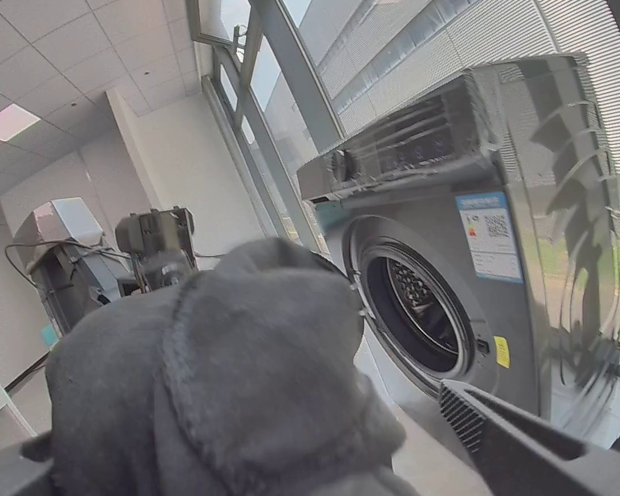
Input: Guess how far the spot at pixel (390, 134) is from the lens. (in centimetres) Number only.
Output: 39.0
Input: Could you estimate how far the spot at pixel (469, 358) is from the camera? (in centimetres) Number only.
Output: 47.0
Input: The spot at pixel (244, 136) closer than 300 cm to the lens? Write 1 for yes and 0 for no.
Output: 0
Input: Depth check: is the spot at pixel (65, 53) in front of the spot at pixel (521, 348) from the camera's point of view? Write 1 for yes and 0 for no.
Output: 0
Input: please estimate depth for the spot at pixel (159, 222)
(in centimetres) Number only.
Output: 21.8
Input: Measure the spot at pixel (125, 185) to the spot at pixel (159, 222), straight line. (in centimetres) Number only.
Output: 499.2
Input: What's the as-the-crow-flies distance from the spot at pixel (521, 348) to the spot at pixel (244, 136)? (in centimetres) Number only.
Output: 431.9
